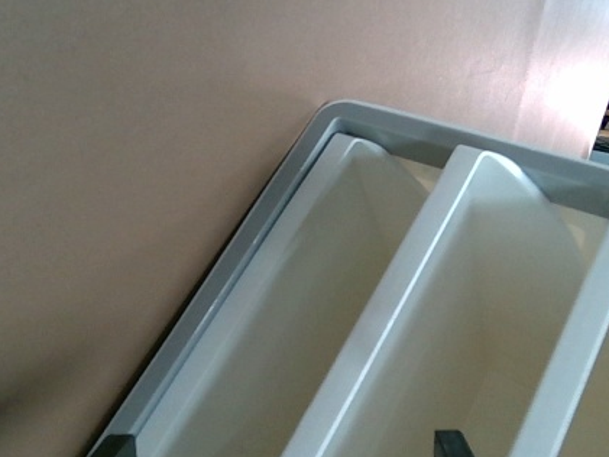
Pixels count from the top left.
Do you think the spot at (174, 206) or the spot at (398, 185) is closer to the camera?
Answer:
the spot at (174, 206)
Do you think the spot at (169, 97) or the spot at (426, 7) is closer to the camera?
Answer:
the spot at (169, 97)
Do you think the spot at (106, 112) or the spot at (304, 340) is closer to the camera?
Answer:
the spot at (106, 112)
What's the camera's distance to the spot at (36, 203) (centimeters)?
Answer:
17.5 centimetres
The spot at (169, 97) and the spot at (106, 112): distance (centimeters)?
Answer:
2.7 centimetres
